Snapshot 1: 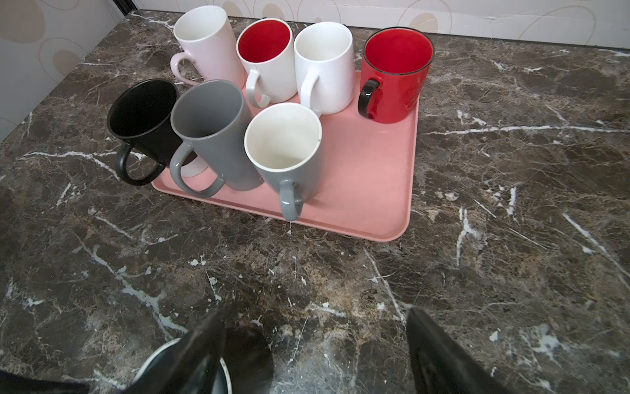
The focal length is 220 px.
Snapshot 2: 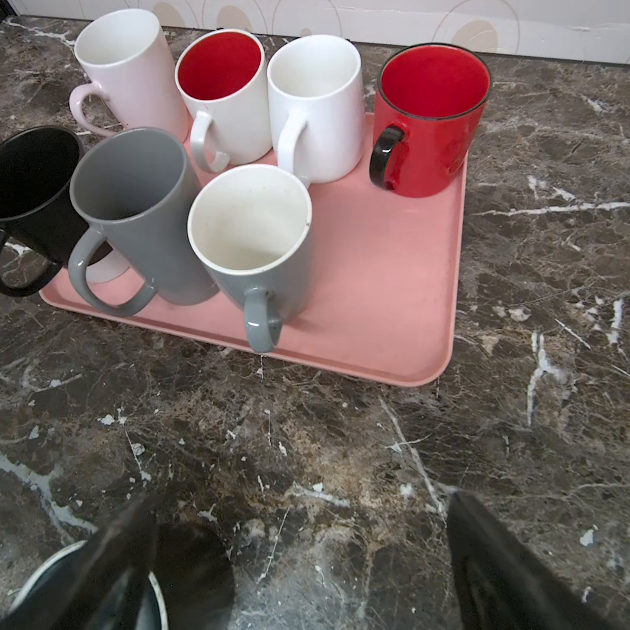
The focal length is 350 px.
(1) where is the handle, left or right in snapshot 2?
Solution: left
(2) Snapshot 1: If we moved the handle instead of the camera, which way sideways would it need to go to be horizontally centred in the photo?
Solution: right
